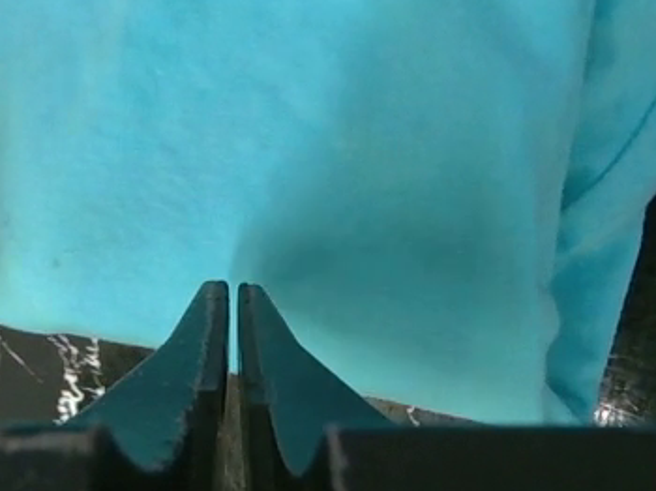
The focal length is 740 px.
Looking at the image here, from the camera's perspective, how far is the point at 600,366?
0.17 m

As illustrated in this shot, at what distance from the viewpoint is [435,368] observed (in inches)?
6.47

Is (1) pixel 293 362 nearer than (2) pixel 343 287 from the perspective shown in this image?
Yes

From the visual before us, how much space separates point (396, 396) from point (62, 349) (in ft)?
0.44

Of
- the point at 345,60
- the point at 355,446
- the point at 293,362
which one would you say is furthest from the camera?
the point at 345,60

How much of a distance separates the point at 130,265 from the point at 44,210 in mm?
30

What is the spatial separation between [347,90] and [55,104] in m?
0.08

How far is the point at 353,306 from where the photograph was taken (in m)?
0.17

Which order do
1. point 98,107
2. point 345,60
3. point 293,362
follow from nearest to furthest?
point 293,362 → point 345,60 → point 98,107

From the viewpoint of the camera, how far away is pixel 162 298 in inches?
7.32

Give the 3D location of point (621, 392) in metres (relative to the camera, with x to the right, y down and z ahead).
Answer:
(0.067, 0.033, 0.179)

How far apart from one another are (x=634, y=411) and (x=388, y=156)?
0.08 meters

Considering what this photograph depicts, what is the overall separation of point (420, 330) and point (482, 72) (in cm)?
5.6

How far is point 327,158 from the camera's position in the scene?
0.535 ft

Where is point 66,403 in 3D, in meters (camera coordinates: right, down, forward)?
(-0.093, 0.057, 0.256)

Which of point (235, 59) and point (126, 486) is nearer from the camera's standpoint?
point (126, 486)

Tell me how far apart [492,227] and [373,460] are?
0.409 feet

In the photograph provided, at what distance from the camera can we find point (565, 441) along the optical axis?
3.6cm

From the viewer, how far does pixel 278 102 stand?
0.16m

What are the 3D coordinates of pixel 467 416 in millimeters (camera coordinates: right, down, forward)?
(29, 36, 164)

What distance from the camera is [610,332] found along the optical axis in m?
0.17

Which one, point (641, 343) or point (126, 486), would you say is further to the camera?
point (641, 343)

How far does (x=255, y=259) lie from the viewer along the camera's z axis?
0.569ft
